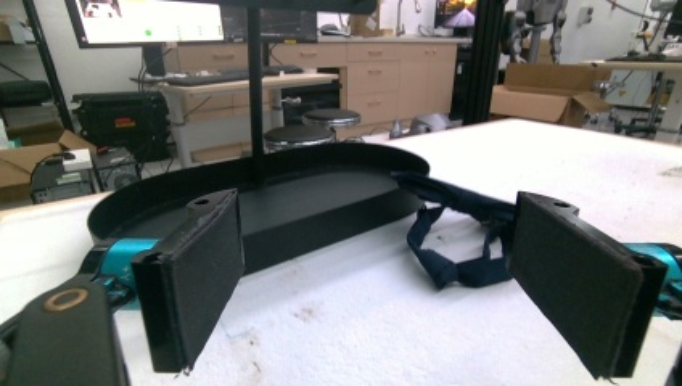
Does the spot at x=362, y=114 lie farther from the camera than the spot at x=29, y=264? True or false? True
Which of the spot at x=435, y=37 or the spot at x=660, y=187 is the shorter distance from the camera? The spot at x=660, y=187
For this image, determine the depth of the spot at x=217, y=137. Approx. 1.89 m
